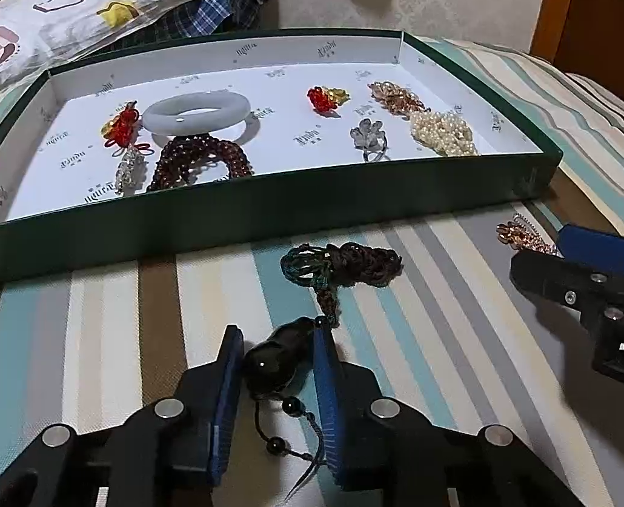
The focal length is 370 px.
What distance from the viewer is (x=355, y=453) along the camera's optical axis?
0.069m

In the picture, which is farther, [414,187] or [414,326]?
[414,187]

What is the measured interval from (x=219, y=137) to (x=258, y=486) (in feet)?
0.628

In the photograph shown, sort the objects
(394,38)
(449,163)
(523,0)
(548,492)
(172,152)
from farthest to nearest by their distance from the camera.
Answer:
(523,0) → (394,38) → (172,152) → (449,163) → (548,492)

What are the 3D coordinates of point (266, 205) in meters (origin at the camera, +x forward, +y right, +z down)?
(0.147, -0.018, -0.019)

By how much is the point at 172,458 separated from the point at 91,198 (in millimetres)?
158

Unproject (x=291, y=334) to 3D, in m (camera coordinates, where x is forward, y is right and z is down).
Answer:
(0.123, -0.007, 0.027)

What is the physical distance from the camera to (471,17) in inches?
27.34

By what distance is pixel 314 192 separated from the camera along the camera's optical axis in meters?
0.148

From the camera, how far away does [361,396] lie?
0.087 metres

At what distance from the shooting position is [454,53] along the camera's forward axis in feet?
1.196

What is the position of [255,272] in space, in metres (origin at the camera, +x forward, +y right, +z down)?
(0.152, -0.023, 0.008)

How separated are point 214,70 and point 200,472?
308mm

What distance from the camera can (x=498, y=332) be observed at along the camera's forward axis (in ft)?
0.460

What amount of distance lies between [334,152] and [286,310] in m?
0.110

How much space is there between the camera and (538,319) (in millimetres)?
145

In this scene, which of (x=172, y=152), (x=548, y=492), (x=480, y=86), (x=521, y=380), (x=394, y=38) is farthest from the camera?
(x=394, y=38)

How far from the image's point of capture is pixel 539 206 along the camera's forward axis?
0.199 m

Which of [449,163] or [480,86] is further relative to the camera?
[480,86]

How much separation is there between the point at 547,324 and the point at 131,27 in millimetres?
786

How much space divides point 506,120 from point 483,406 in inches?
7.50

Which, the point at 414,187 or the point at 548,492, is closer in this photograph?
the point at 548,492

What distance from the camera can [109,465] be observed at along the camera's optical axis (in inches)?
2.37
